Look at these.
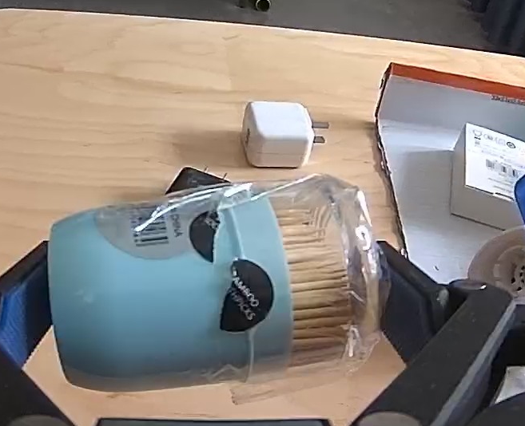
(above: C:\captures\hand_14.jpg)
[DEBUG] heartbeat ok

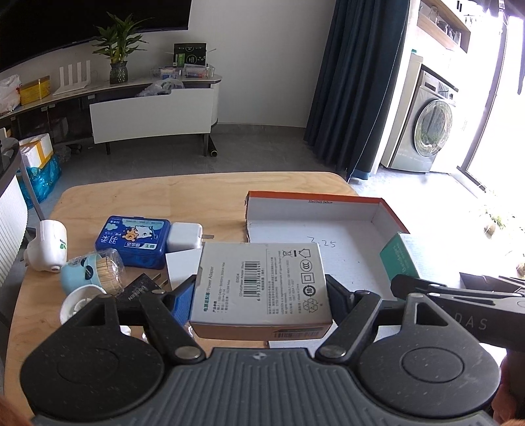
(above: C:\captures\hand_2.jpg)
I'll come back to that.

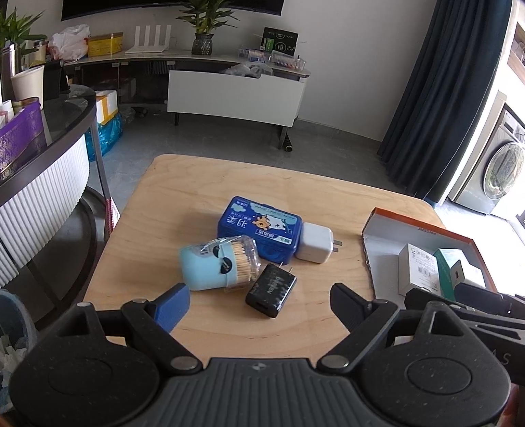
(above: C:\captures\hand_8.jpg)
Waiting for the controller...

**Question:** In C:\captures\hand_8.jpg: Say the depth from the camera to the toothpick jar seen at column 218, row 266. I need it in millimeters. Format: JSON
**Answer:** {"value_mm": 193}

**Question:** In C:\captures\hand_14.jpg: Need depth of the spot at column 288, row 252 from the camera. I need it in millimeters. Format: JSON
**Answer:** {"value_mm": 113}

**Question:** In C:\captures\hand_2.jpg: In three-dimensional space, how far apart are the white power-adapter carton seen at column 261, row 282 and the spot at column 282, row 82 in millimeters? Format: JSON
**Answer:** {"value_mm": 1429}

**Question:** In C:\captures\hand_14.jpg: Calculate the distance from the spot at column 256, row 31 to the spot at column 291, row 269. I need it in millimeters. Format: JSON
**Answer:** {"value_mm": 379}

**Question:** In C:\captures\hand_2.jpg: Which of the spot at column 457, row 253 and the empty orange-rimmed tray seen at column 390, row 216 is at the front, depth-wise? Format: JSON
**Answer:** {"value": "empty orange-rimmed tray seen at column 390, row 216"}

